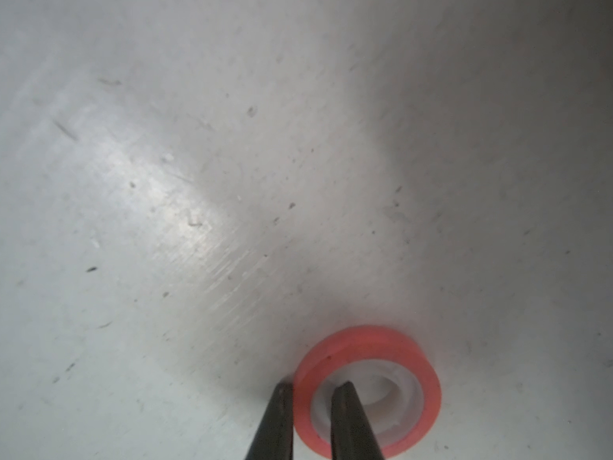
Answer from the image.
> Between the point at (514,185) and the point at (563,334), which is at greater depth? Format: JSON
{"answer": "point at (563,334)"}
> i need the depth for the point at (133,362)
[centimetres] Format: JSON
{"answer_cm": 8.2}
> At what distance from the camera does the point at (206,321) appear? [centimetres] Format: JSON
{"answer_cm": 8.1}
